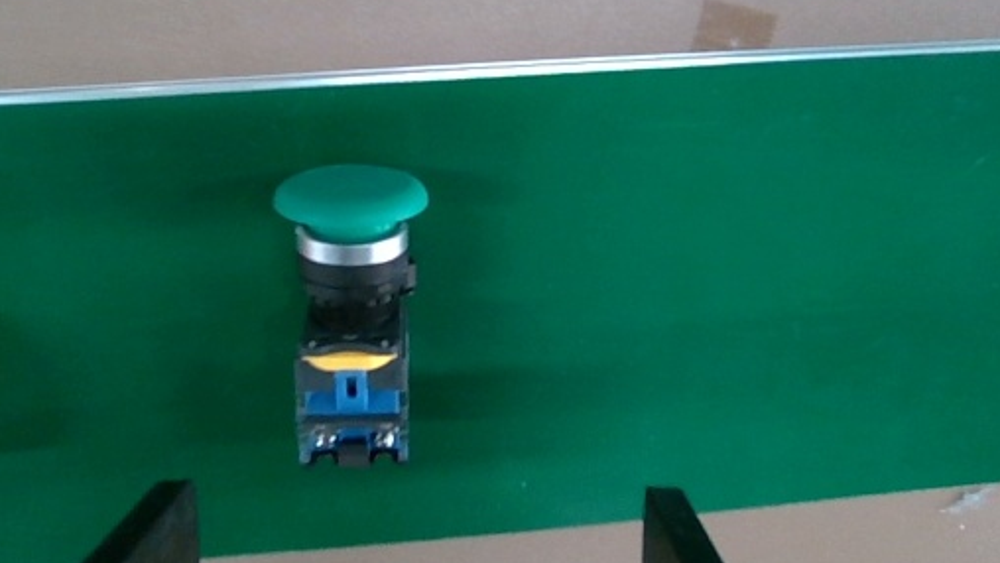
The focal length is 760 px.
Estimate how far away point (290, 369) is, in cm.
22.5
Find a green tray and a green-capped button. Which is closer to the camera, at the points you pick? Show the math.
Green tray: pixel (762, 280), depth ≈ 23.1 cm
Green-capped button: pixel (347, 205), depth ≈ 18.6 cm
Depths: 18.6 < 23.1
Answer: green-capped button
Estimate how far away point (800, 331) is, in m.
0.236
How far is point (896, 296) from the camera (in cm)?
23.7
